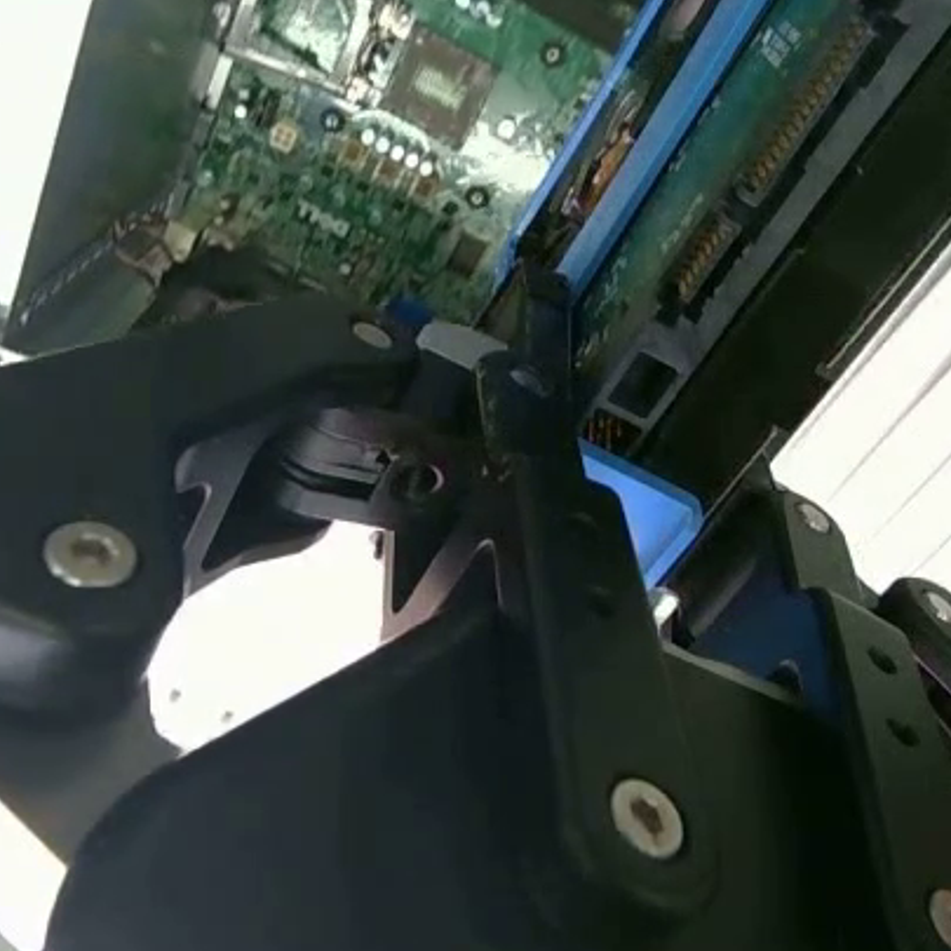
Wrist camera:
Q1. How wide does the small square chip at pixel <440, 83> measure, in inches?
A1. 1.7

